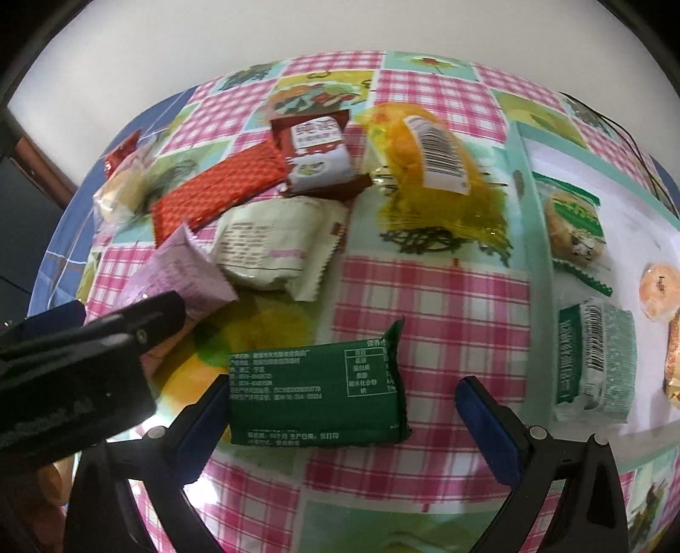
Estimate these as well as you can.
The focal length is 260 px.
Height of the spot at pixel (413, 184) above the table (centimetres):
4
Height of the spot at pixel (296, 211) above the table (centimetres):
2
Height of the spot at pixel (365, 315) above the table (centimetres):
0
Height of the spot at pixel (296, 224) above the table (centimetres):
2
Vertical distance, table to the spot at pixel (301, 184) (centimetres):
2
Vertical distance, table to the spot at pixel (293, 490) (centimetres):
0
